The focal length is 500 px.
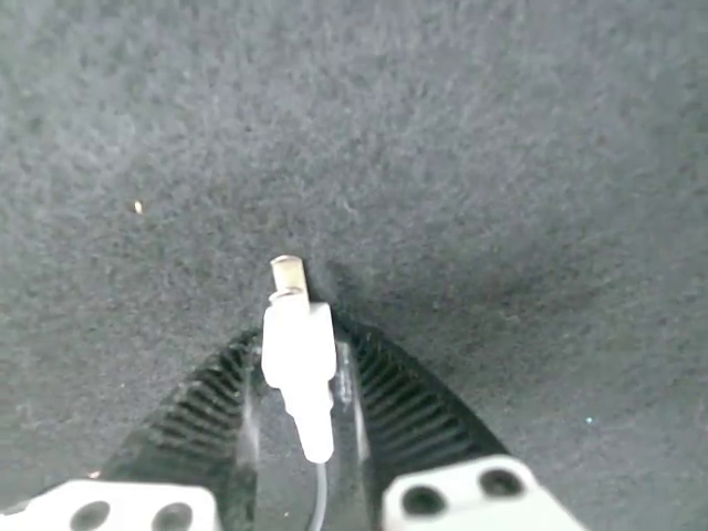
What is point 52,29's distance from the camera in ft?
0.318

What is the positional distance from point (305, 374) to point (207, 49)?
0.234ft

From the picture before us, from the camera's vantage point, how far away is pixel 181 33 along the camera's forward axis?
3.80 inches

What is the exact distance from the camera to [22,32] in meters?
0.097

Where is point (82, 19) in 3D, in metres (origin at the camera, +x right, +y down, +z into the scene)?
(-0.051, -0.046, 0.096)

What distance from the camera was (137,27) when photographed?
96mm

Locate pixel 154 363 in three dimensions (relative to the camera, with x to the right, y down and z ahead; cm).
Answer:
(-5.5, 3.0, 14.3)

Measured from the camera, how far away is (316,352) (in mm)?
116

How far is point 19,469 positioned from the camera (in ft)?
0.563

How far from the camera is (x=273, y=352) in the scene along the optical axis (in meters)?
0.115

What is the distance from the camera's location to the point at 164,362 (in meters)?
0.143

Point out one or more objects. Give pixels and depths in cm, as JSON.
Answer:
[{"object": "small white plug", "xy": [297, 370], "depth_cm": 11.4}]
